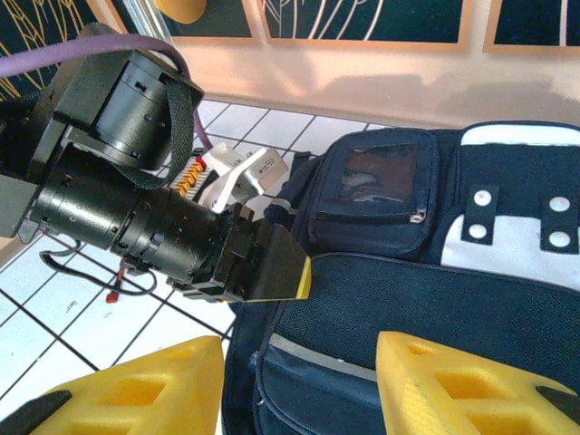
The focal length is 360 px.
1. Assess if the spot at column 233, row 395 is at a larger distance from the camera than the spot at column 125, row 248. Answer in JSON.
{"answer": true}
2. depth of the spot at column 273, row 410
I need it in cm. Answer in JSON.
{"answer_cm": 26.2}
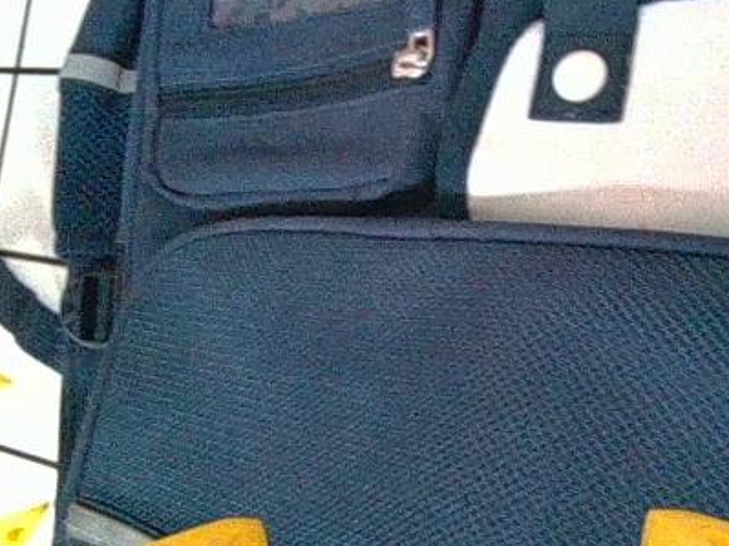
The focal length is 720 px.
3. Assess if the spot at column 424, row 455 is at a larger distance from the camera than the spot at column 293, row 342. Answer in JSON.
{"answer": false}
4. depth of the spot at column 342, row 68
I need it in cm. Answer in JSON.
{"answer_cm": 22.5}
